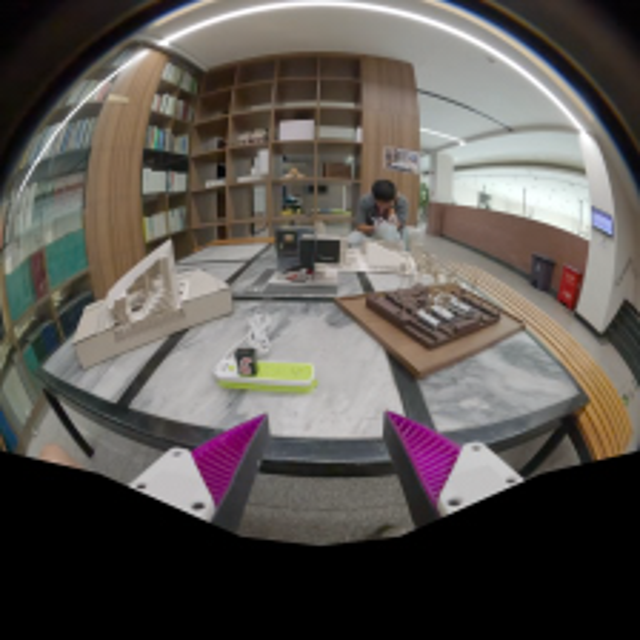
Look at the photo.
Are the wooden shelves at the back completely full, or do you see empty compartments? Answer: Many of their compartments are empty.
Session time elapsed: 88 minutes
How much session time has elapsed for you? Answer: 88 minutes of session time have elapsed.
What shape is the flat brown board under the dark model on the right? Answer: Flat and rectangular
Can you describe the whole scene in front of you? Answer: I see a marble-patterned table with architectural models and a power strip on it, in a room that looks like a library or study space. Tall wooden shelves stand behind and to the left, and someone is at the far side of the table. Beyond them is a bright, open area with bins near a wall.
Order the grey table at (344, 387) and the dark model at (435, 312) by distance to the camera: which is closest? Use a full sentence. Answer: Between the grey table at (344, 387) and the dark model at (435, 312), the one closer to the camera is the grey table.
